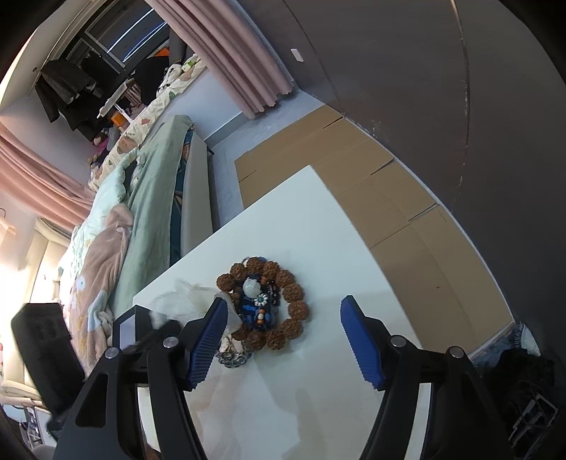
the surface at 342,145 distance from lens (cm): 91
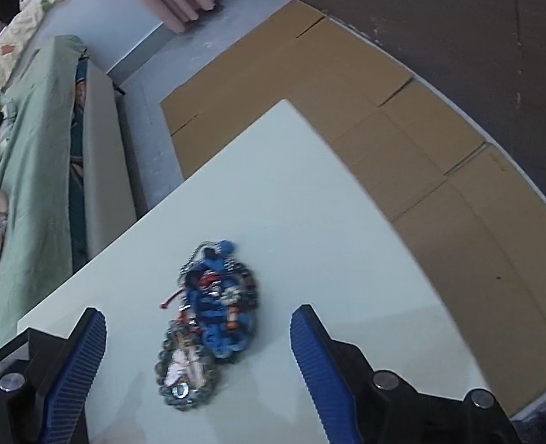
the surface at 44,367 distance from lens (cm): 8
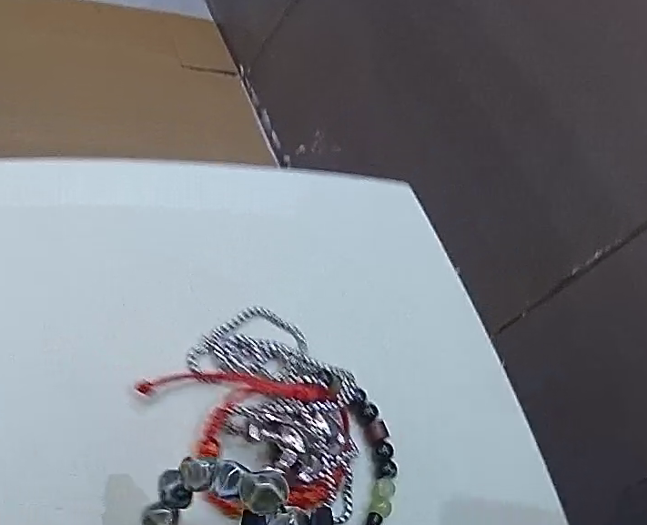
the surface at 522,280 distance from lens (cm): 66
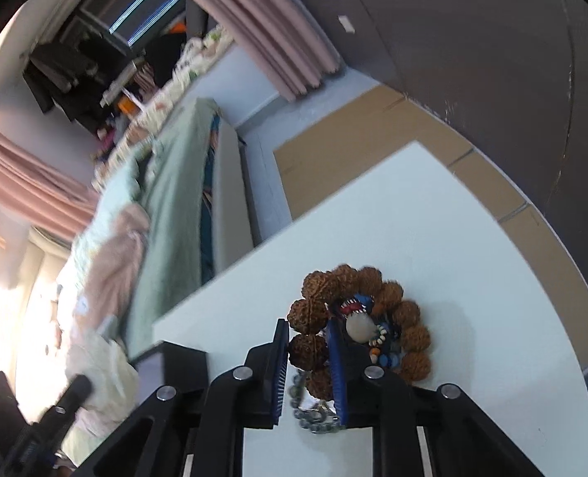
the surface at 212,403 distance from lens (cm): 6
